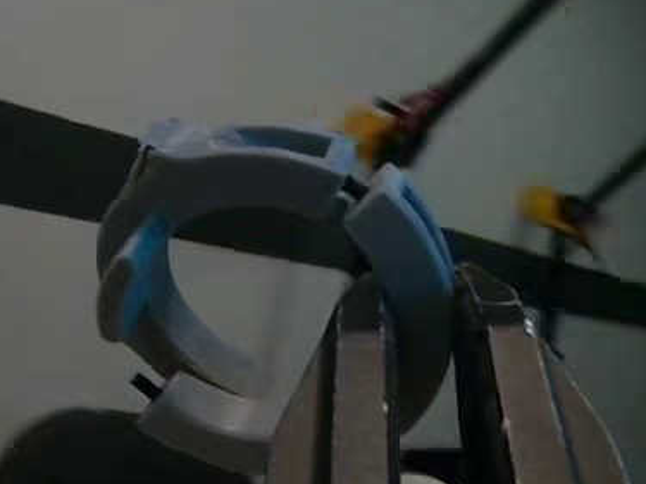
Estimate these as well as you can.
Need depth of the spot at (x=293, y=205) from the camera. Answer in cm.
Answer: 10.9 cm
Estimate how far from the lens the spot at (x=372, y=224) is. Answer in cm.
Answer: 10.1 cm
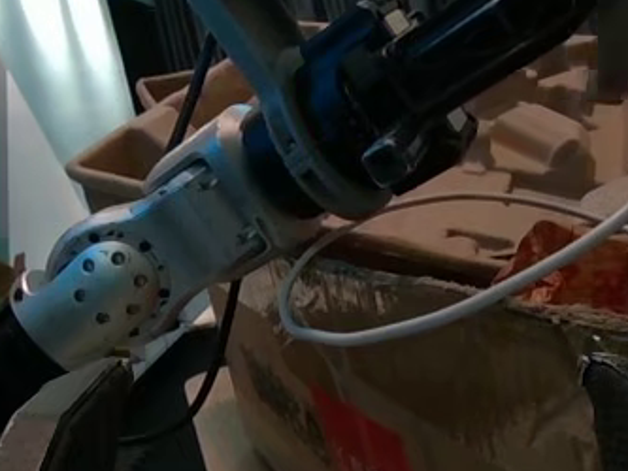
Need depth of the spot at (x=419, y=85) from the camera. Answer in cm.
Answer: 24.2 cm
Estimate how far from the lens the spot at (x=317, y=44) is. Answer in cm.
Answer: 26.5 cm
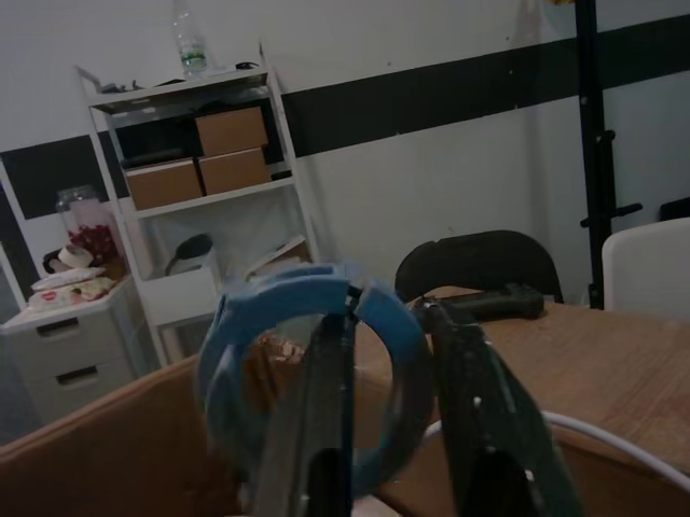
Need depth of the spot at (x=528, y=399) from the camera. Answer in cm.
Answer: 7.3 cm
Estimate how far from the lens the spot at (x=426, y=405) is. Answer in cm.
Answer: 9.8 cm
